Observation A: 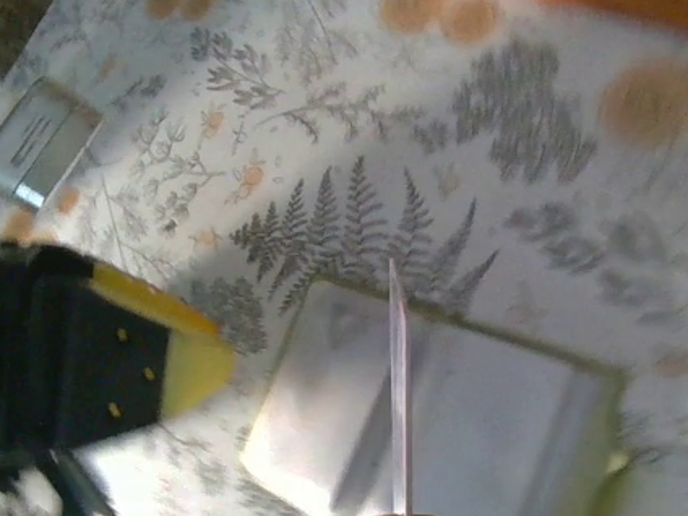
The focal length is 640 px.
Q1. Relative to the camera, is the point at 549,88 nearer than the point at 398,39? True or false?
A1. True

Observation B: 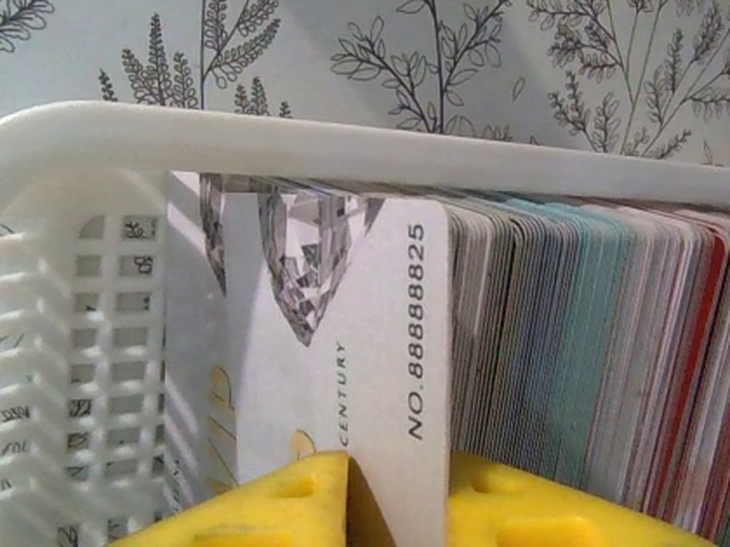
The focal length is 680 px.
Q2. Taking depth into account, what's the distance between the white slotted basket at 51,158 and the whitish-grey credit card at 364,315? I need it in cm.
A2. 4.3 centimeters

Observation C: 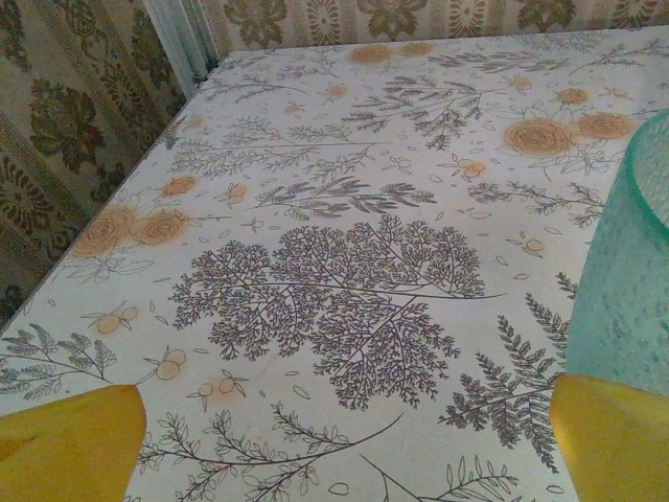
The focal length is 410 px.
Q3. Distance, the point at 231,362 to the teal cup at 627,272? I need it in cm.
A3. 15.1 centimeters

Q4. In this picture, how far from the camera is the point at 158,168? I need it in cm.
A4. 29.3 centimeters

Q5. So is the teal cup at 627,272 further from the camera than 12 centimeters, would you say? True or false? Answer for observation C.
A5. False

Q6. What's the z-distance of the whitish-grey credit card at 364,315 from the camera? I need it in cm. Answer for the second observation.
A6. 8.4 centimeters

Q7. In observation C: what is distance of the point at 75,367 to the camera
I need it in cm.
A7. 19.1 centimeters

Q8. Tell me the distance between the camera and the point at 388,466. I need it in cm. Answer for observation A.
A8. 25.5 centimeters

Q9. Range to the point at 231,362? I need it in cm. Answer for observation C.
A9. 18.1 centimeters

